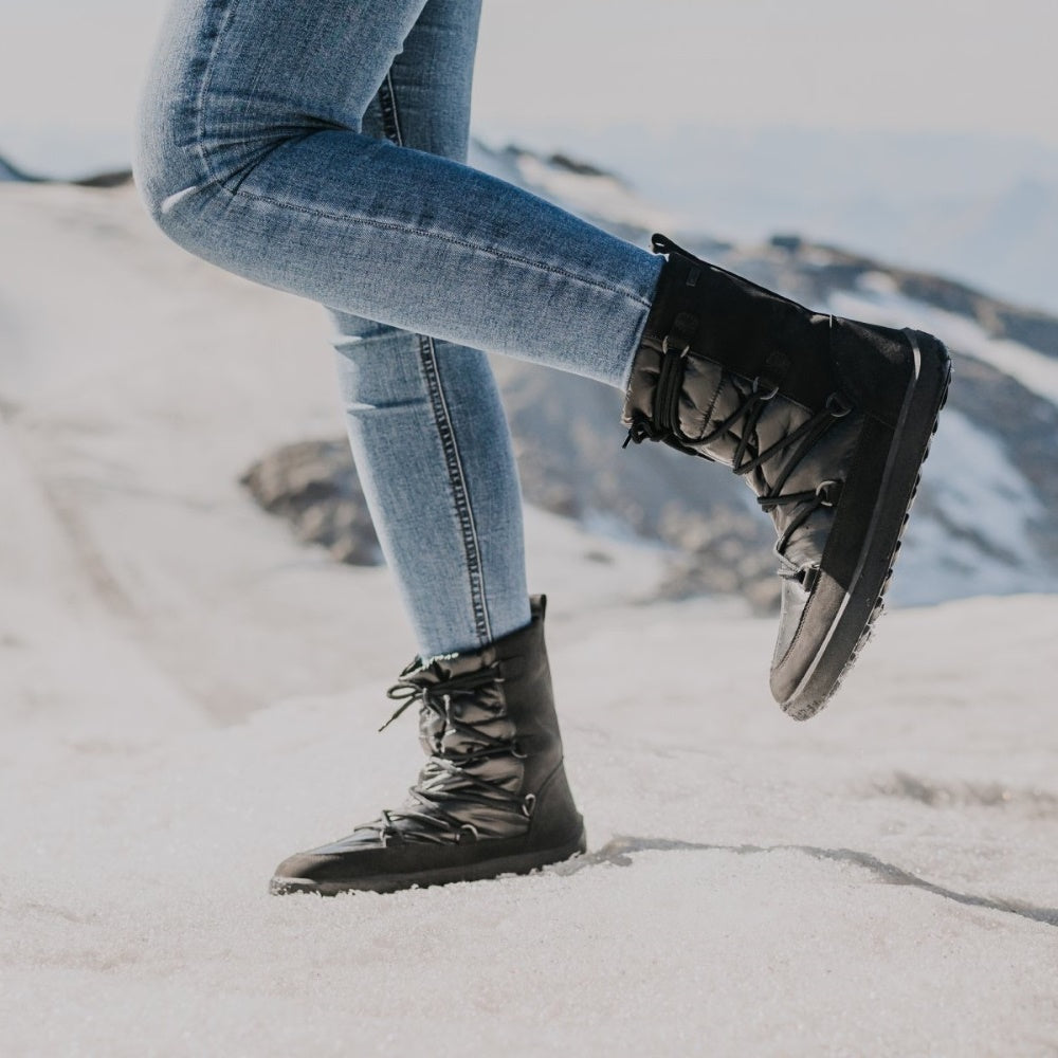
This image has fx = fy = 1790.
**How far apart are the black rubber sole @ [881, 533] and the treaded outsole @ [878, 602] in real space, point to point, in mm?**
They're about 48mm apart.

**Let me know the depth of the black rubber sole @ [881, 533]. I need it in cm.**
Looks like 120.5cm.

